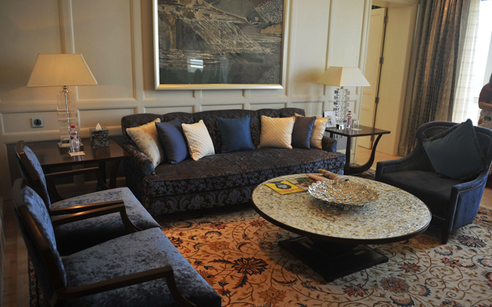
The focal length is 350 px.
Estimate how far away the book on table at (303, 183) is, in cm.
287.6
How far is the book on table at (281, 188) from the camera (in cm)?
274.7
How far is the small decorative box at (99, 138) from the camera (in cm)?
314.6
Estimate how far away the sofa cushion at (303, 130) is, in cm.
404.7
